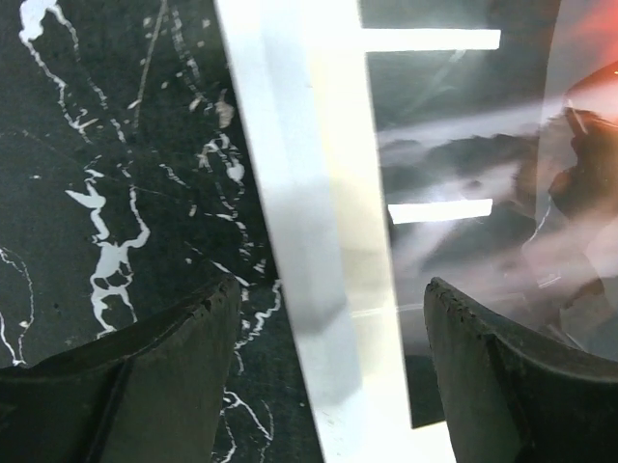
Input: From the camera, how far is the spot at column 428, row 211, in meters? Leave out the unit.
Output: 0.172
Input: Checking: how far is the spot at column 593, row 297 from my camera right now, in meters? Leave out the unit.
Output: 0.193
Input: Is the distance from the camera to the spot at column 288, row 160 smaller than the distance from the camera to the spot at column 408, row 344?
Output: Yes.
